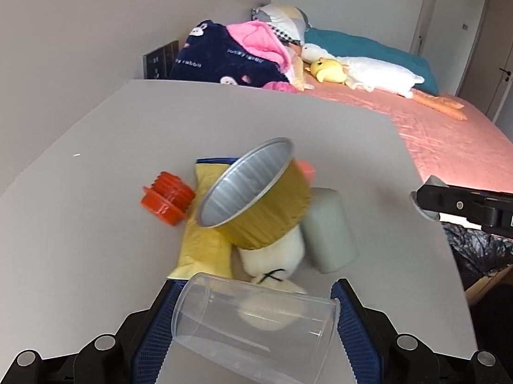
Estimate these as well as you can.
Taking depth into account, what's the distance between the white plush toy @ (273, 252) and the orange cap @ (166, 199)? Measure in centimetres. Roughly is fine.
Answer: 9 cm
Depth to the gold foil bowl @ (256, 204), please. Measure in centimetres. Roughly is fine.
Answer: 15 cm
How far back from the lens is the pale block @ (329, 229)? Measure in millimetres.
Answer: 188 mm
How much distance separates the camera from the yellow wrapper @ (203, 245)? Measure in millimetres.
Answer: 194 mm
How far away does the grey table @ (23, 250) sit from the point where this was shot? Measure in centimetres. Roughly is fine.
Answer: 19 cm
